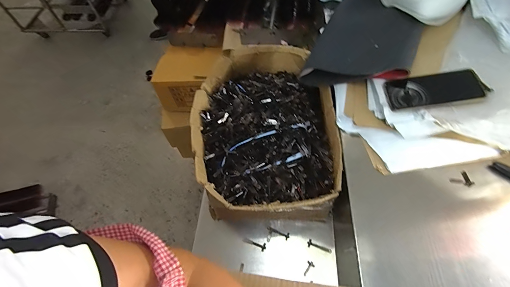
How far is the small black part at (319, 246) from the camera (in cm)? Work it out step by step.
Edge pixels: (307, 242), (330, 253)
Actual span ≈ 5.5 cm
Span in pixels = √((330 − 307)² + (253 − 242)²) = 25 px
Focal length ≈ 260 px
Depth = focal length × actual span ÷ span in pixels = 260 × 5.5 ÷ 25 = 57.2 cm
